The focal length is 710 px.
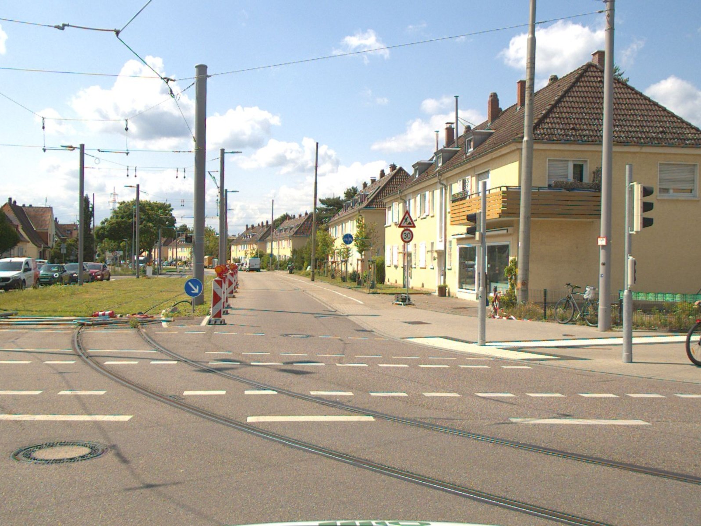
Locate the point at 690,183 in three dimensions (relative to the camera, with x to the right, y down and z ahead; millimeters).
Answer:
(14033, -3138, 29446)

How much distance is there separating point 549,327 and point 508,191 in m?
8.84

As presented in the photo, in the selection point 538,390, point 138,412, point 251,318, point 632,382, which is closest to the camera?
point 138,412

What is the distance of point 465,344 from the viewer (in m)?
15.6

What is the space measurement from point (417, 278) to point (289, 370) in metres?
34.6

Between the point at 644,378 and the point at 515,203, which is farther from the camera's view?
the point at 515,203

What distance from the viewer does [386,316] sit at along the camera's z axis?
24245mm

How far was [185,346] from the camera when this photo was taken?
45.6ft

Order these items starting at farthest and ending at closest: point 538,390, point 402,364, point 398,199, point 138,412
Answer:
point 398,199, point 402,364, point 538,390, point 138,412

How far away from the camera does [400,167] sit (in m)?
68.0

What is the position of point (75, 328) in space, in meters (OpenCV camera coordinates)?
(-6.80, 1.54, 17.39)

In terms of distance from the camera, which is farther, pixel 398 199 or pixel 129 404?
pixel 398 199

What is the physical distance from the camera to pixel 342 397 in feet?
27.9

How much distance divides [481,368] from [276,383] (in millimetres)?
3945

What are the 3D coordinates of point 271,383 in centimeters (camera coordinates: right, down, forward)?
(-104, 152, 937)

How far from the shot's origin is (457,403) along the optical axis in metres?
8.25

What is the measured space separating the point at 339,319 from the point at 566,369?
446 inches

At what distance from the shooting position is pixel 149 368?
34.4ft

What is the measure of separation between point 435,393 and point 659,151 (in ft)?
77.3

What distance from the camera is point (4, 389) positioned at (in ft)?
27.8

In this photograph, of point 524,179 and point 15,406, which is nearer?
point 15,406

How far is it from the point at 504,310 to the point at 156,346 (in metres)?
12.8

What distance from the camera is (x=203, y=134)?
26259mm
